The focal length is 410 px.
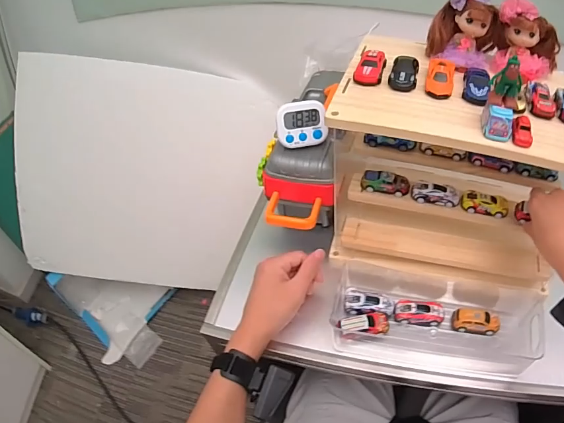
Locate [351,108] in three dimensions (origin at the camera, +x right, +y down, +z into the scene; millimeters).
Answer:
(68, -105, 399)

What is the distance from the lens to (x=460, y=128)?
0.364 meters

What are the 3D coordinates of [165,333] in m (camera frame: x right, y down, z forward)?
(-0.388, 0.376, 1.235)

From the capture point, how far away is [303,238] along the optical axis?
0.591 metres

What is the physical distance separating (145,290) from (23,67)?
819 mm

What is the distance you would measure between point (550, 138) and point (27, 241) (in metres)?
1.373

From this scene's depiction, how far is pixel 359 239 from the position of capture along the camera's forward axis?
1.748 feet

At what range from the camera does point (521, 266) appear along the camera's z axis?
0.472m

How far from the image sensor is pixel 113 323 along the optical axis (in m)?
1.243

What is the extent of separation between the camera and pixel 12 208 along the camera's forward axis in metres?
1.087

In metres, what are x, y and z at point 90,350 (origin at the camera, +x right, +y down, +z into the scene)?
(-0.672, 0.441, 1.215)

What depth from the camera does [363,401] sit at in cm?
56.2

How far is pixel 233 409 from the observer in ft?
1.336

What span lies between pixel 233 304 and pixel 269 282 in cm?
9.1

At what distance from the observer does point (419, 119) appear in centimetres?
37.9
